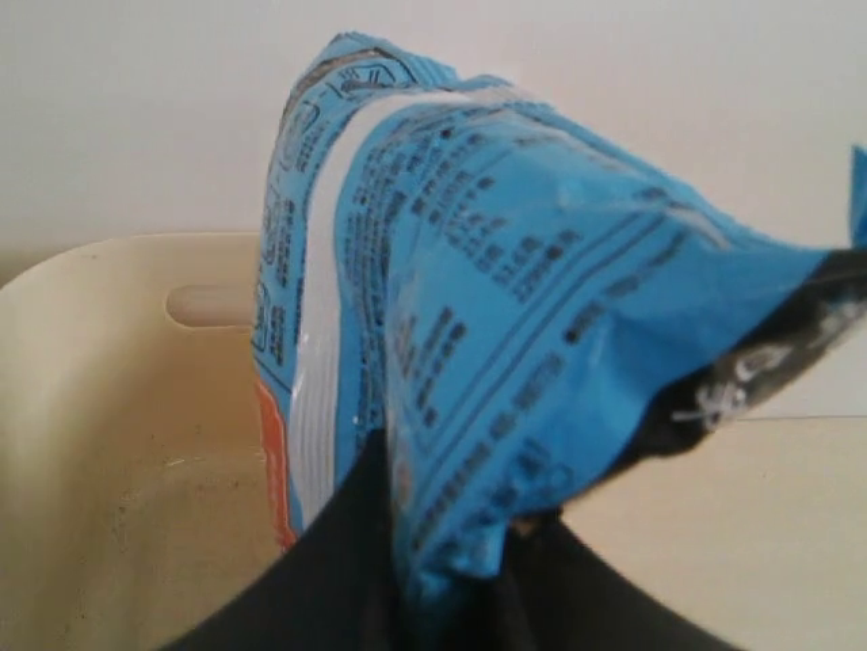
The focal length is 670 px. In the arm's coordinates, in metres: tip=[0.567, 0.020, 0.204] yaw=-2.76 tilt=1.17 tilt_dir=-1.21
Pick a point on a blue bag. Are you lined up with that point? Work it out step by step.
Blue bag: pixel (515, 312)
Spot straight below the gripper: (428, 474)
Gap right in the image ~ 0.005 m
Gap up in the image ~ -0.015 m (as if seen from straight overhead; perspective puts the point's pixel above the landing spot)
Image right, in the arm's axes = (cos(yaw), sin(yaw)) = (cos(-2.76), sin(-2.76)) = (-0.928, -0.372)
Image up, in the arm's axes = (-sin(yaw), cos(yaw)) = (0.372, -0.928)
Move = gap right * image right + gap up * image up = 0.005 * (-0.928, -0.372) + (-0.015) * (0.372, -0.928) = (-0.010, 0.012) m
New position = tip + move = (0.567, 0.020) + (-0.010, 0.012) = (0.557, 0.032) m
Length of the move = sqrt((-0.010)**2 + 0.012**2) = 0.016 m
Lined up (within 0.02 m)? 0.016 < 0.02, so yes
